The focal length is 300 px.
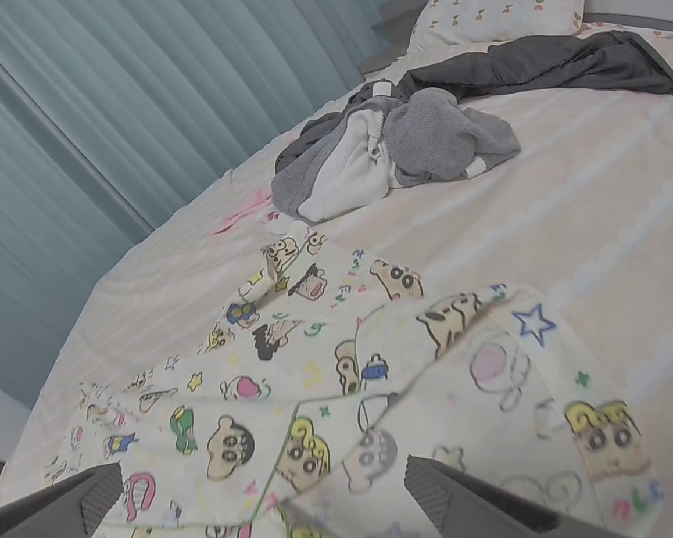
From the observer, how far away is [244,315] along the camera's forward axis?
312 mm

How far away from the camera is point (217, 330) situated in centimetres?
31.5

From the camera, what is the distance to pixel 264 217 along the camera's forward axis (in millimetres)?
533

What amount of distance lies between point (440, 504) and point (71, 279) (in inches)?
70.94

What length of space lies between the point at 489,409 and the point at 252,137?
1.476 m

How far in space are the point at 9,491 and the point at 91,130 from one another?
139.3 cm

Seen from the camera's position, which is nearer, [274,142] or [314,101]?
[274,142]

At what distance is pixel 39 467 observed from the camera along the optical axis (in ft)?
0.907

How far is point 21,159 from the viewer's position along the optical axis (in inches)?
34.38

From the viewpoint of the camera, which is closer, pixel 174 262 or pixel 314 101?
pixel 174 262

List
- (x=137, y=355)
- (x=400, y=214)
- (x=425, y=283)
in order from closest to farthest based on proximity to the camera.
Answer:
(x=425, y=283)
(x=400, y=214)
(x=137, y=355)

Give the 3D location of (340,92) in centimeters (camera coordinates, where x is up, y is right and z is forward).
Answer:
(90.2, 5.9, 148.4)

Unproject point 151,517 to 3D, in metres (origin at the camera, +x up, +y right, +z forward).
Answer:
(-0.205, -0.142, 0.162)

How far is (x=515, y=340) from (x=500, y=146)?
0.825 ft

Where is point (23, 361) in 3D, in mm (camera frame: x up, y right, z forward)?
(-524, -1947, 1164)

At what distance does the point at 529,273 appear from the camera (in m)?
0.215

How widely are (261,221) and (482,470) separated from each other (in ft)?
1.596

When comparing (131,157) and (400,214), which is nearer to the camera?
(400,214)

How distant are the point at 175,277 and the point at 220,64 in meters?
1.141

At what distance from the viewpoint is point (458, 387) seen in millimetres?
167

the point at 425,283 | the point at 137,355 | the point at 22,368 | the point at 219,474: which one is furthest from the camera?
the point at 22,368

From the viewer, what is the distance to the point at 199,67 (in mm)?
1131

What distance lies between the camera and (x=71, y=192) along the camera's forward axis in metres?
1.054
